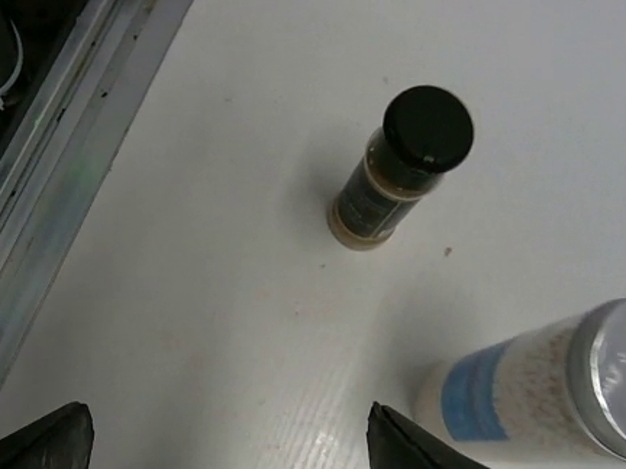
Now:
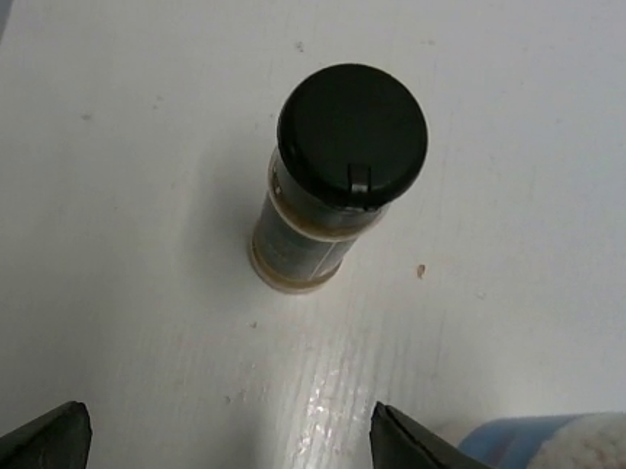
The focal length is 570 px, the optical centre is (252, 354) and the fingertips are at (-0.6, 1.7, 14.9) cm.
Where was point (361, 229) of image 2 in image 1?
[422, 193]
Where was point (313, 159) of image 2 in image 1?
[404, 138]
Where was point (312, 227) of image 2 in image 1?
[390, 186]
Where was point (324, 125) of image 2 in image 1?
[412, 119]
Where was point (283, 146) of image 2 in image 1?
[386, 128]
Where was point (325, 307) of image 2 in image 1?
[375, 263]
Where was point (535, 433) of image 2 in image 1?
[492, 357]
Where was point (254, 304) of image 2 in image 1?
[326, 251]
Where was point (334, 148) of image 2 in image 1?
[417, 134]
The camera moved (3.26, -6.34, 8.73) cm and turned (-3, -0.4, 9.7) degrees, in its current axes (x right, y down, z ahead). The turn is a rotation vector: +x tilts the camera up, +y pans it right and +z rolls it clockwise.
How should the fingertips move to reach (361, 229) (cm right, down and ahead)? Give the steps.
Same point in image 1: (422, 193)
Lens distortion: small
With the camera's turn undone = (422, 193) rotated by (3, 0.4, -9.7) degrees = (397, 133)
Shift in y = 133 - 229 = -96 px
Pixels from centre = 133 - 354 = -221 px
Depth = (focal length * move down - pixels from centre * move ahead) / shift = (570 * (-6.34) - (-221) * 8.73) / (-96) = (-3613.8 - (-1929.33)) / (-96) = -1684.47 / (-96) = 17.5 cm
Right of the camera = (x - centre x) * depth / focal length = (361 - 252) * 17.5 / 570 = 3.3 cm
Down from the camera = (y - centre y) * depth / focal length = (229 - 354) * 17.5 / 570 = -3.8 cm
From the fingertips = (right, down, depth) - fingertips = (3.3, -3.8, 17.5) - (-0.6, 1.7, 14.9) = (3.9, -5.5, 2.6) cm
Is that point where the fingertips would close? no
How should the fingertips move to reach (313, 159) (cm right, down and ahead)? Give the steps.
Same point in image 1: (404, 138)
Lens distortion: small
With the camera's turn undone = (404, 138) rotated by (3, 0.4, -9.7) degrees = (370, 79)
Shift in y = 79 - 159 = -80 px
Pixels from centre = 79 - 354 = -275 px
Depth = (focal length * move down - pixels from centre * move ahead) / shift = (570 * (-6.34) - (-275) * 8.73) / (-80) = (-3613.8 - (-2400.75)) / (-80) = -1213.05 / (-80) = 15.2 cm
Right of the camera = (x - centre x) * depth / focal length = (313 - 252) * 15.2 / 570 = 1.6 cm
Down from the camera = (y - centre y) * depth / focal length = (159 - 354) * 15.2 / 570 = -5.2 cm
From the fingertips = (right, down, depth) - fingertips = (1.6, -5.2, 15.2) - (-0.6, 1.7, 14.9) = (2.2, -6.9, 0.3) cm
Is that point where the fingertips would close? no
